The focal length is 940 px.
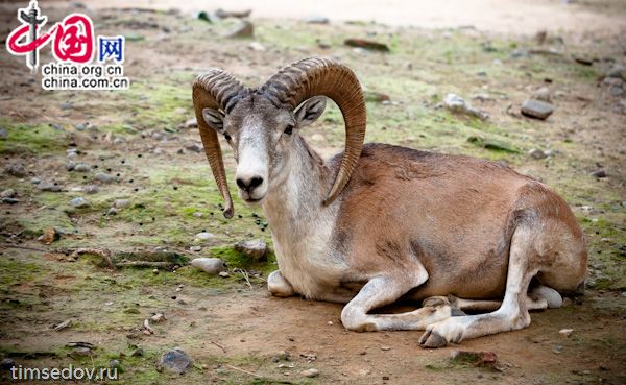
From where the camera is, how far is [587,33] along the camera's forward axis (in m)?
24.7

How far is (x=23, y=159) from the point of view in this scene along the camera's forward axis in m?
12.9

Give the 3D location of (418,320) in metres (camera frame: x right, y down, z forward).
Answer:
(0.99, 1.20, 8.77)

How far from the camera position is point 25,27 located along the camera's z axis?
20016 millimetres

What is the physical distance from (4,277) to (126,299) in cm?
128

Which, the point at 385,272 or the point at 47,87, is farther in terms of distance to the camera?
the point at 47,87

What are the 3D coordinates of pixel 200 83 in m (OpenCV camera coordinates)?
(-1.13, -1.09, 9.44)

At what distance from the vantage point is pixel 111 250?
399 inches

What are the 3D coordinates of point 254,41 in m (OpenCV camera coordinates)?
(-1.27, -3.27, 20.22)

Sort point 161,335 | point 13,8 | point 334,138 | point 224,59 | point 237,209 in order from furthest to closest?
point 13,8 → point 224,59 → point 334,138 → point 237,209 → point 161,335

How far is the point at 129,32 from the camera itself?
20.2 metres

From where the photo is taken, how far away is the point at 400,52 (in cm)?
2059

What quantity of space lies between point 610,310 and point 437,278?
173cm

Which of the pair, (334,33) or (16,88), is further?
(334,33)

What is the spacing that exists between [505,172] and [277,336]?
314 cm

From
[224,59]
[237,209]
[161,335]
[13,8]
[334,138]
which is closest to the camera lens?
[161,335]

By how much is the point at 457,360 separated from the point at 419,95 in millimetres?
9738

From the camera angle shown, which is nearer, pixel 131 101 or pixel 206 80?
pixel 206 80

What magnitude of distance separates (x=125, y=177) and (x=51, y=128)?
2177 millimetres

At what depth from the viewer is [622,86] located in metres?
19.3

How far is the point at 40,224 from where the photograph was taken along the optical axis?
10688 mm

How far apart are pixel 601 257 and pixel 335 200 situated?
11.0 feet

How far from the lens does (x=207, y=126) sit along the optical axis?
391 inches
